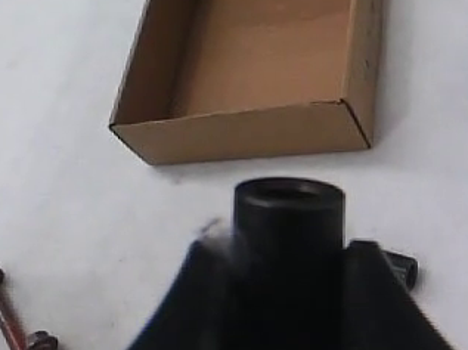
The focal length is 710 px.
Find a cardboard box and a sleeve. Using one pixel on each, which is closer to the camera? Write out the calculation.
Cardboard box: at (245, 132), depth ~ 40.2 cm
Sleeve: at (287, 319), depth ~ 10.5 cm
Comparison: 10.5 < 40.2
Closer: sleeve
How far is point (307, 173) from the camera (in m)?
0.409
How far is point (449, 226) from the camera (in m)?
0.361
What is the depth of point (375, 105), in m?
0.419
